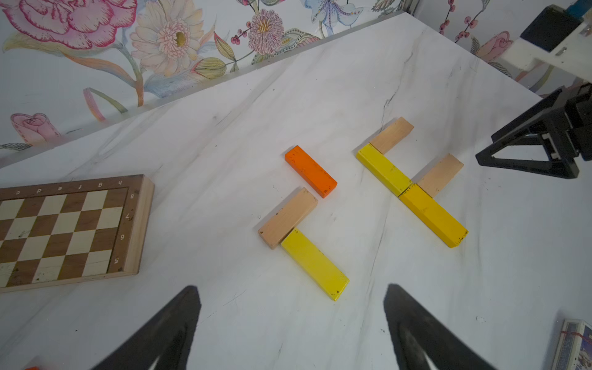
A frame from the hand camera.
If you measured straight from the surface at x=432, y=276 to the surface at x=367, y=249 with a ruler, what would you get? 0.085 meters
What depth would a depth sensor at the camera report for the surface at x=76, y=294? 0.246 meters
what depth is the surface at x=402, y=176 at 0.315 meters
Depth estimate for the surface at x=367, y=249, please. 0.279 meters
